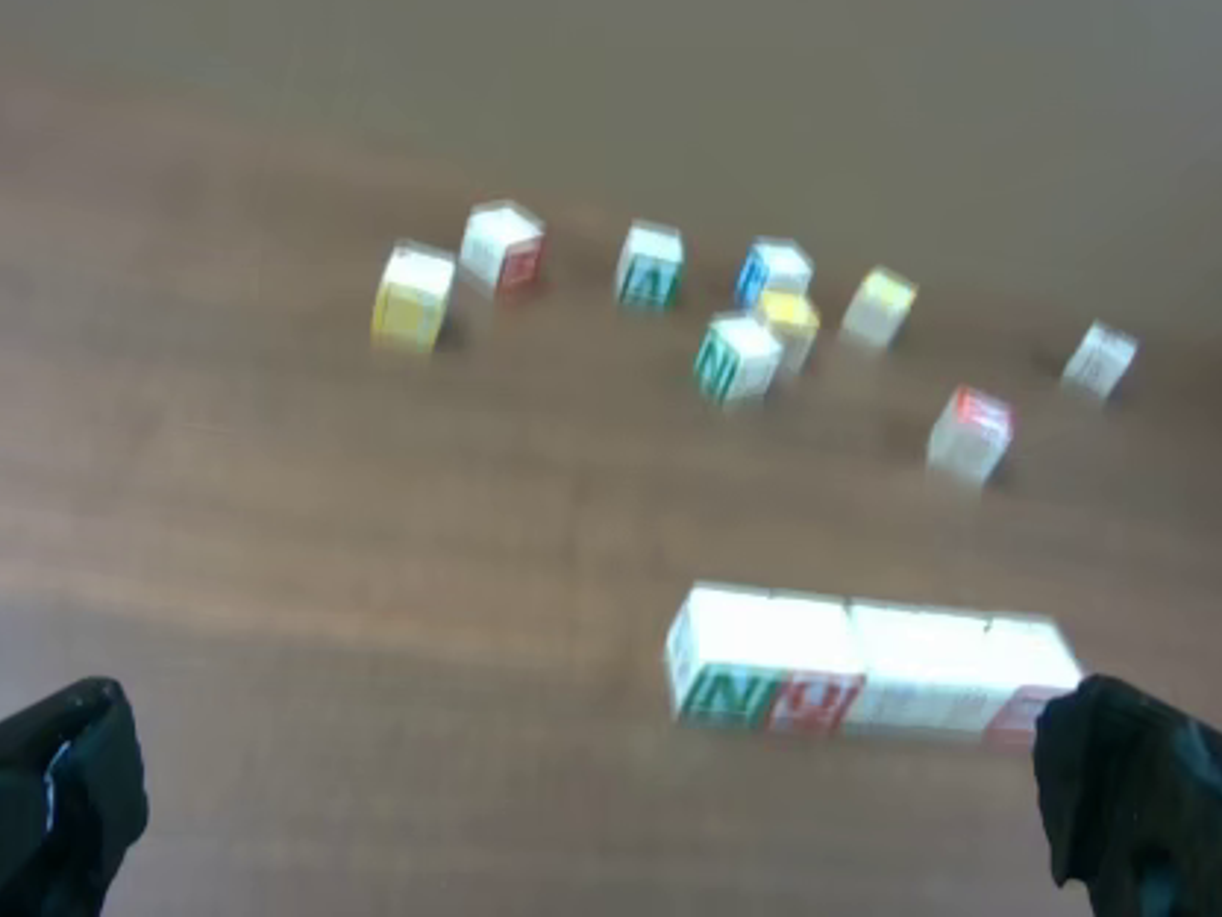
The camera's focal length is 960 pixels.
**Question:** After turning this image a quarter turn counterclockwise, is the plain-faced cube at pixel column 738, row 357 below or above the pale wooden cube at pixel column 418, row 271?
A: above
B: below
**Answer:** A

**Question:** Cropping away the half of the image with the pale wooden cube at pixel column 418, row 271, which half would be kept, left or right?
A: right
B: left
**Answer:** A

